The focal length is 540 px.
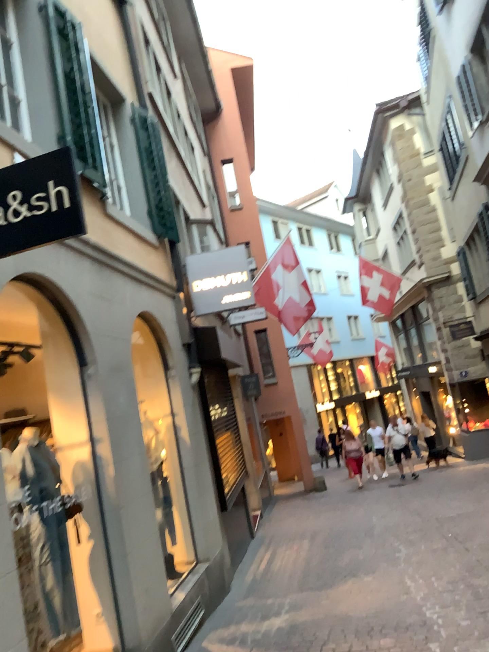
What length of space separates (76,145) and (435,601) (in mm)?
4700

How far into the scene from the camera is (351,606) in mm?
4555

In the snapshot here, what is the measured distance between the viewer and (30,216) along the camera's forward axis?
2334 millimetres

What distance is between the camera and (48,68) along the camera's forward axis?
4.41 metres

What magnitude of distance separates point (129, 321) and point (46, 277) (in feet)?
4.30

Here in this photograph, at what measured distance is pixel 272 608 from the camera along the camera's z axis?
15.9 feet

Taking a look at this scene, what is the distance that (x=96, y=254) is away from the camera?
4.41 meters

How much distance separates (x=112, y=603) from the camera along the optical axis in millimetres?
3826

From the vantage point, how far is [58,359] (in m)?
4.09

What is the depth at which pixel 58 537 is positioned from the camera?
11.3 feet

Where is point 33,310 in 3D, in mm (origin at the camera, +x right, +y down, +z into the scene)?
(-1567, -61, 4062)

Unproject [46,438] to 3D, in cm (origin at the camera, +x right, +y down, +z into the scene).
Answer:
(-146, 88, 403)

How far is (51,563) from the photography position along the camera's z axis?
11.1 feet

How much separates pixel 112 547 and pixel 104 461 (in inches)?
23.6

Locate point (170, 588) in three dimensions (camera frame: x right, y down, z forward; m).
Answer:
(-0.60, 2.21, 4.48)
